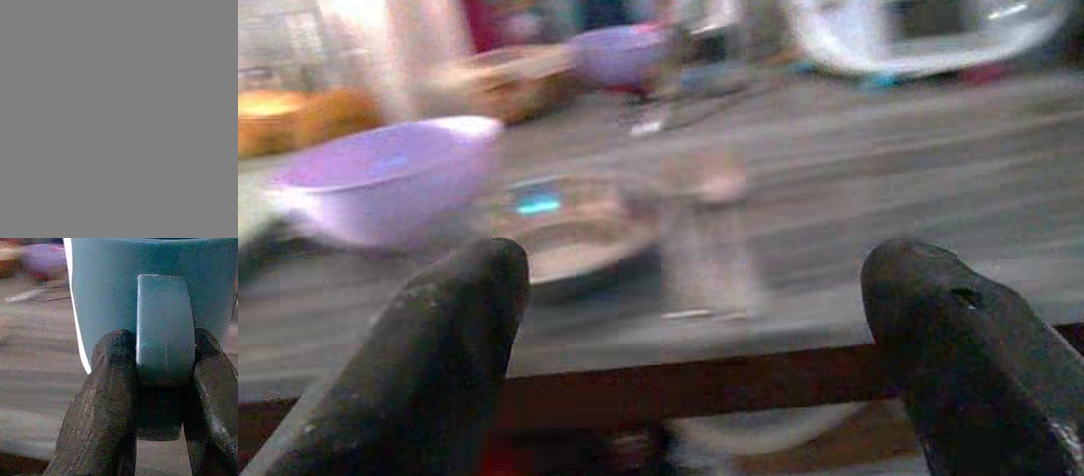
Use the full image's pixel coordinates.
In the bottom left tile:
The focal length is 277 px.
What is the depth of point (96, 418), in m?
0.057
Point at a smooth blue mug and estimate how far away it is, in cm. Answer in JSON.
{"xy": [159, 275], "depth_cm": 8.4}
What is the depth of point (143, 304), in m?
0.076
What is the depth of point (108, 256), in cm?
8.6
